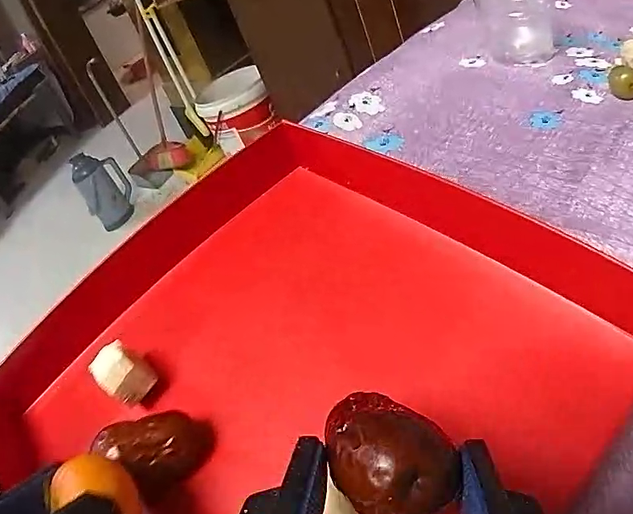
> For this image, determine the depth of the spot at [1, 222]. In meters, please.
2.962 meters
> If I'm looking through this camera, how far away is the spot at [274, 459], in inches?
6.8 inches
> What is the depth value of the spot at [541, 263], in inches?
7.1 inches
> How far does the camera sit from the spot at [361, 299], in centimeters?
21.3 centimeters
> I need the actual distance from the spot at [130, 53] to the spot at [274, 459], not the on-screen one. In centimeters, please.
439.6 centimeters
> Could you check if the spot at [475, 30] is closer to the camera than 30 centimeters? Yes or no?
No
